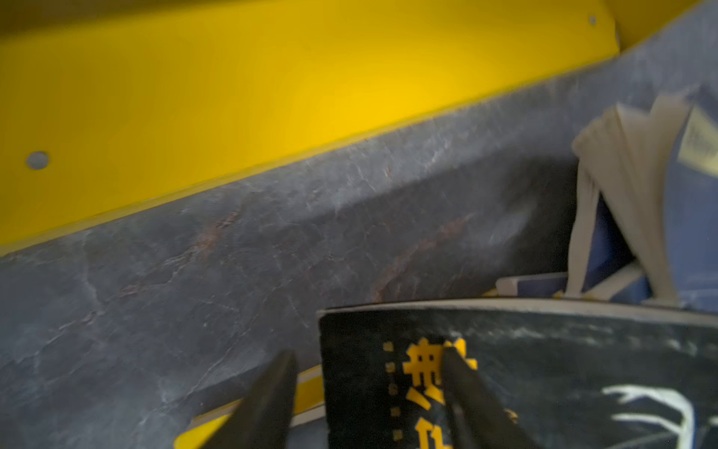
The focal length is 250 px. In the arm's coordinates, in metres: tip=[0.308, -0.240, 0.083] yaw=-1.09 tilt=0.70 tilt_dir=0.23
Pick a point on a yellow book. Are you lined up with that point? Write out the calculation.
Yellow book: pixel (310, 384)
Where the gripper would land if it went straight down: (360, 365)
Offset right in the image ≈ -0.016 m
Offset up in the image ≈ -0.023 m
Image right, in the arm's axes = (cos(yaw), sin(yaw)) = (cos(-1.09), sin(-1.09)) = (0.462, -0.887)
Image up, in the arm's axes = (-sin(yaw), cos(yaw)) = (0.887, 0.462)
Move = offset right × image right + offset up × image up = -0.016 × (0.462, -0.887) + (-0.023) × (0.887, 0.462) = (-0.028, 0.004) m
Goal = tip + move = (0.308, -0.240) + (-0.028, 0.004) = (0.280, -0.236) m
Distance to move = √((-0.028)² + 0.004²) = 0.028 m
Lined up (within 0.02 m)? 0.028 ≥ 0.02, so no
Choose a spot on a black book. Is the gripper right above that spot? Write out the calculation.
Black book: pixel (544, 369)
Where the gripper would land if it went straight down: (360, 365)
Offset right in the image ≈ 0.063 m
Offset up in the image ≈ 0.000 m
Image right, in the arm's axes = (cos(yaw), sin(yaw)) = (cos(-1.09), sin(-1.09)) = (0.462, -0.887)
Image up, in the arm's axes = (-sin(yaw), cos(yaw)) = (0.887, 0.462)
Move = offset right × image right + offset up × image up = 0.063 × (0.462, -0.887) + 0.000 × (0.887, 0.462) = (0.029, -0.056) m
Goal = tip + move = (0.308, -0.240) + (0.029, -0.056) = (0.337, -0.296) m
Distance to move = √(0.029² + (-0.056)²) = 0.063 m
Lined up (within 0.02 m)? 0.063 ≥ 0.02, so no
